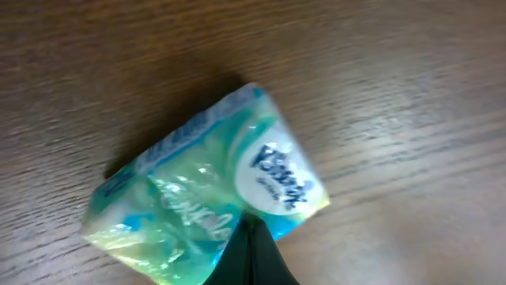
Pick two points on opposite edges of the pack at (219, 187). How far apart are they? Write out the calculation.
Physical span ≈ 7.1 cm
Edges: (111, 255), (295, 140)
Apparent span = √((295 − 111)² + (255 − 140)²) = 217 px
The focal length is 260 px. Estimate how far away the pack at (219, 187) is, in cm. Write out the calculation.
Distance from the camera = focal length × physical span ÷ apparent span = 260 × 7.1 ÷ 217 = 8.5 cm
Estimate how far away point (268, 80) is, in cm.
9.8
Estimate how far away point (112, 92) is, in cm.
8.9
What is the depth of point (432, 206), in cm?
14.9
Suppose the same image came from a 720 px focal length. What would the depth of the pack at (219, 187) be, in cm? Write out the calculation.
Distance from the camera = focal length × physical span ÷ apparent span = 720 × 7.1 ÷ 217 = 23.6 cm
